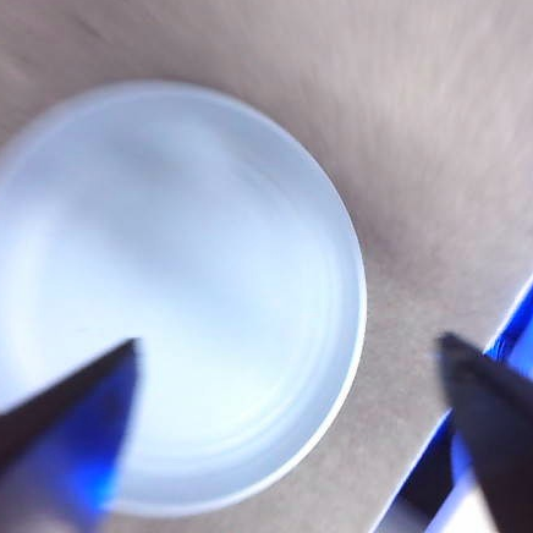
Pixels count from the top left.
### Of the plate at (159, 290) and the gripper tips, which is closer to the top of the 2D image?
the plate at (159, 290)

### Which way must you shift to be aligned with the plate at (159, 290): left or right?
left

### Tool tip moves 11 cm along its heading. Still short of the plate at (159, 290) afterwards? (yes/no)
yes

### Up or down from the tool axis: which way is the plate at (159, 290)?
down

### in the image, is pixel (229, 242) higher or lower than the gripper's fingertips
higher

